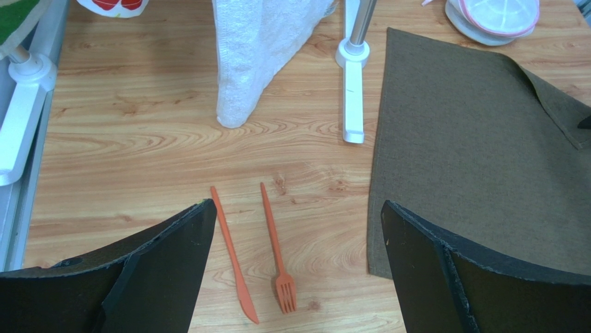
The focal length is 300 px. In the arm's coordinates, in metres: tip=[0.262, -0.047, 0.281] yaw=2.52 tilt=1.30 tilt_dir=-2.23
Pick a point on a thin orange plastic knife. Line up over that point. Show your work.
Thin orange plastic knife: pixel (245, 299)
Going straight down, the gripper lands at: (271, 266)
Offset right in the picture ≈ -0.032 m
Offset up in the picture ≈ -0.040 m
Picture right, in the arm's axes = (cos(yaw), sin(yaw)) = (cos(2.52), sin(2.52)) = (-0.813, 0.582)
Picture up, in the arm's axes = (-sin(yaw), cos(yaw)) = (-0.582, -0.813)
Move = offset right · picture right + offset up · picture up = -0.032 · (-0.813, 0.582) + (-0.040) · (-0.582, -0.813) = (0.049, 0.014) m
New position = tip + move = (0.262, -0.047) + (0.049, 0.014) = (0.311, -0.033) m
Length of the move = √(0.049² + 0.014²) = 0.051 m
Lined up already (within 0.02 m)? 0.051 ≥ 0.02, so no
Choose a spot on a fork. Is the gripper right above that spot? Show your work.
Fork: pixel (284, 282)
Going straight down, the gripper lands at: (271, 266)
Offset right in the picture ≈ 0.016 m
Offset up in the picture ≈ -0.021 m
Picture right, in the arm's axes = (cos(yaw), sin(yaw)) = (cos(2.52), sin(2.52)) = (-0.813, 0.582)
Picture up, in the arm's axes = (-sin(yaw), cos(yaw)) = (-0.582, -0.813)
Move = offset right · picture right + offset up · picture up = 0.016 · (-0.813, 0.582) + (-0.021) · (-0.582, -0.813) = (-0.001, 0.026) m
New position = tip + move = (0.262, -0.047) + (-0.001, 0.026) = (0.261, -0.021) m
Length of the move = √((-0.001)² + 0.026²) = 0.026 m
Lined up (within 0.02 m)? 0.026 ≥ 0.02, so no
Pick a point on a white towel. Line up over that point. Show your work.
White towel: pixel (286, 16)
Going straight down, the gripper lands at: (271, 266)
Offset right in the picture ≈ -0.001 m
Offset up in the picture ≈ 0.300 m
Picture right, in the arm's axes = (cos(yaw), sin(yaw)) = (cos(2.52), sin(2.52)) = (-0.813, 0.582)
Picture up, in the arm's axes = (-sin(yaw), cos(yaw)) = (-0.582, -0.813)
Move = offset right · picture right + offset up · picture up = -0.001 · (-0.813, 0.582) + 0.300 · (-0.582, -0.813) = (-0.174, -0.244) m
New position = tip + move = (0.262, -0.047) + (-0.174, -0.244) = (0.088, -0.291) m
Length of the move = √((-0.174)² + (-0.244)²) = 0.300 m
Lined up already (within 0.02 m)? 0.300 ≥ 0.02, so no
